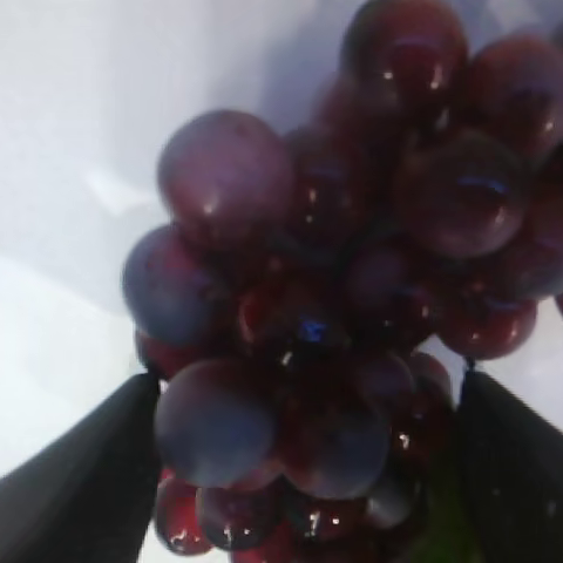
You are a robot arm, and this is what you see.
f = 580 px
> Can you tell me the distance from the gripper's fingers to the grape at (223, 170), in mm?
68 millimeters
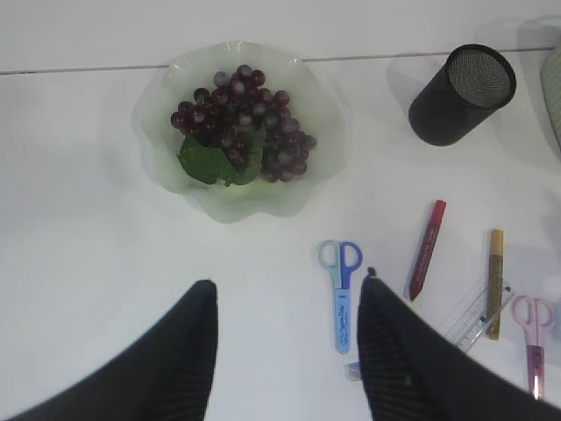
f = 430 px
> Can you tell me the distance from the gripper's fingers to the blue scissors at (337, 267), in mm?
386 millimeters
